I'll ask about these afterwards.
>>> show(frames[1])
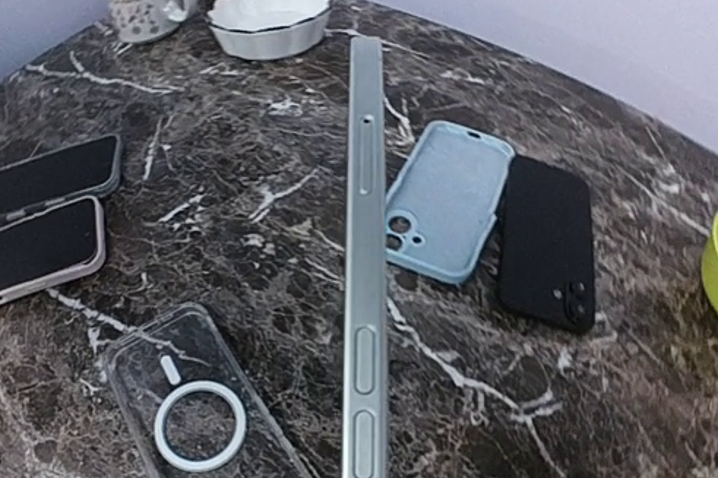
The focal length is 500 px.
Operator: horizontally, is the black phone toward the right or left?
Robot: right
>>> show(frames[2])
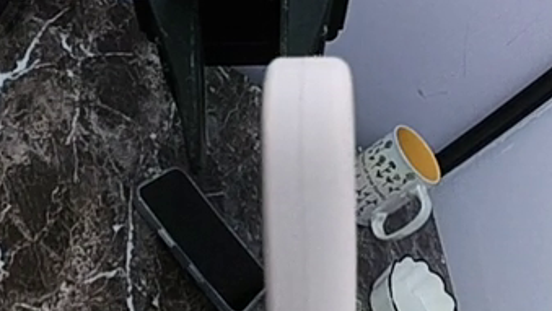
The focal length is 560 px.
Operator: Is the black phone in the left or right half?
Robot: left
